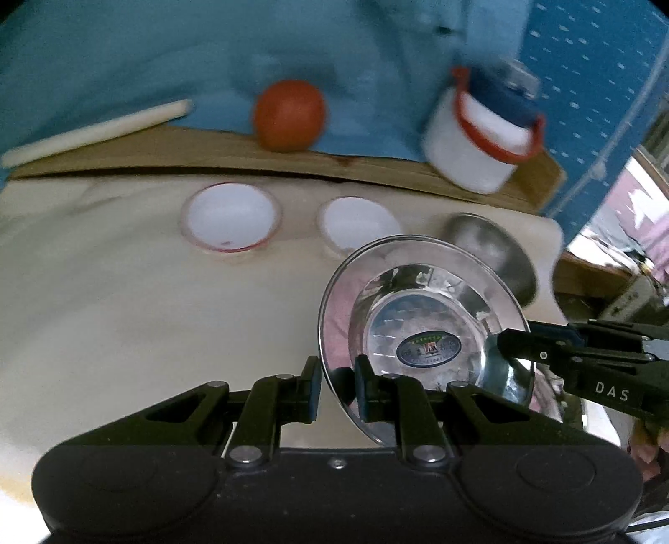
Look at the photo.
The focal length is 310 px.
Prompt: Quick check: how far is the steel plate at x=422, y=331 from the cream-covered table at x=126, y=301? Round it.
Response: Approx. 23cm.

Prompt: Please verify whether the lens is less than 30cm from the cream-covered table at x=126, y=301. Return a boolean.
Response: True

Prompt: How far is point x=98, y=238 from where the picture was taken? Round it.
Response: Approx. 24cm.

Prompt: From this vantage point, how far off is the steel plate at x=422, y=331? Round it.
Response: Approx. 19cm.

